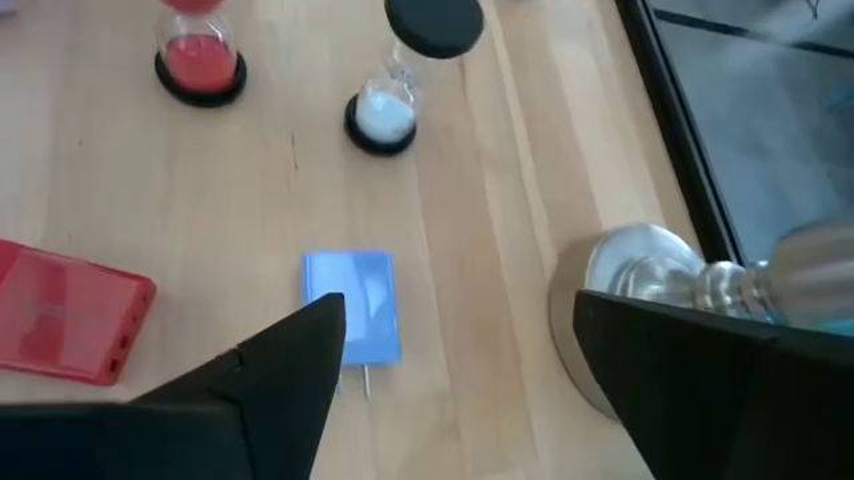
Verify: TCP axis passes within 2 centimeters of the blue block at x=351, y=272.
no

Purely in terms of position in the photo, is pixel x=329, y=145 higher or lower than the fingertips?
higher

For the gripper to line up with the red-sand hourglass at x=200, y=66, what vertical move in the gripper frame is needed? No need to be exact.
up 6 centimeters

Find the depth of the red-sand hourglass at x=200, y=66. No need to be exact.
about 23 centimeters

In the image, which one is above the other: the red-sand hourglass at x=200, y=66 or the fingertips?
the red-sand hourglass at x=200, y=66

